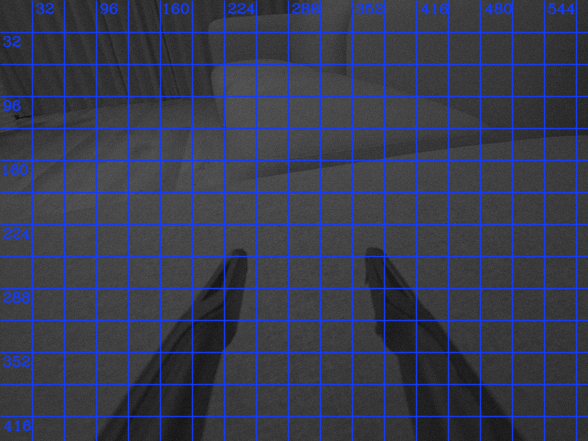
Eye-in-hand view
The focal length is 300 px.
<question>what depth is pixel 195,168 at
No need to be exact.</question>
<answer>Around 145 centimetres</answer>
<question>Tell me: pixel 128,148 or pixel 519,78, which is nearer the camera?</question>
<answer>Pixel 519,78</answer>
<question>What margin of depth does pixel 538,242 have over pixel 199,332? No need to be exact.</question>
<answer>Around 13 centimetres</answer>
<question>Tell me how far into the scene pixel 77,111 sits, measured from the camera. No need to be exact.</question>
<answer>Around 299 centimetres</answer>
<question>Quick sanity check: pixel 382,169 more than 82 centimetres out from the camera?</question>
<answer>No</answer>
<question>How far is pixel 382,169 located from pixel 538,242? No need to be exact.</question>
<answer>Around 18 centimetres</answer>
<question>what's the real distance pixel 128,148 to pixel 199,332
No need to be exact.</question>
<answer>Around 203 centimetres</answer>
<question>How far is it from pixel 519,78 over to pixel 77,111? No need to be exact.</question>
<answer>Around 360 centimetres</answer>
